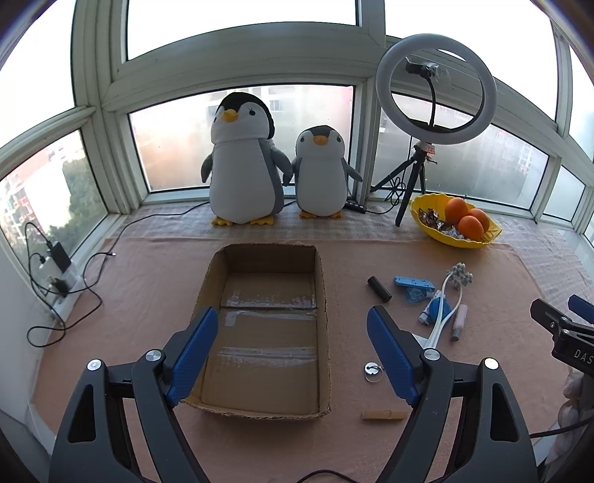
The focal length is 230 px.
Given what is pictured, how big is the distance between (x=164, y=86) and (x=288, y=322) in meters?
0.588

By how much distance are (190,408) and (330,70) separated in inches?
25.47

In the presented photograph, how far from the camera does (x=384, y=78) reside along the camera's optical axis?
1.028ft

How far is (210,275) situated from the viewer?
33.8cm

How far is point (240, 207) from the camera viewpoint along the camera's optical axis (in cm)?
50.4

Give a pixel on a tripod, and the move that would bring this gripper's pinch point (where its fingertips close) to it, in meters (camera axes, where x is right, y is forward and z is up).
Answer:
[435,86], offset (0.326, 0.216, 0.403)

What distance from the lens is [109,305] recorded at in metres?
0.344

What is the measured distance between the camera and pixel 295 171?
1.652 ft

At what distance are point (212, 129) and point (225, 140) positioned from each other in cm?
4.6

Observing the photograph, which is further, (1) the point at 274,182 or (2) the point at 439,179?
(2) the point at 439,179

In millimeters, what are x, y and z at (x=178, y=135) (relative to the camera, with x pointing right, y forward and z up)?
(-322, 531, 317)

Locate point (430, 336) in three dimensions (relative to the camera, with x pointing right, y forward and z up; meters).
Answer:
(0.203, 0.276, -0.131)

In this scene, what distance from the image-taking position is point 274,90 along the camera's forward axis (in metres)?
0.455

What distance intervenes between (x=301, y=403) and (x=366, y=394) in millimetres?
86

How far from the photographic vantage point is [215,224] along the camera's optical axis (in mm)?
540

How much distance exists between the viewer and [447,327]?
1.018 ft

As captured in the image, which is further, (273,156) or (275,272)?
(273,156)

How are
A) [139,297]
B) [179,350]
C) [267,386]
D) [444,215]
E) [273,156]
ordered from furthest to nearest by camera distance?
1. [444,215]
2. [273,156]
3. [139,297]
4. [267,386]
5. [179,350]
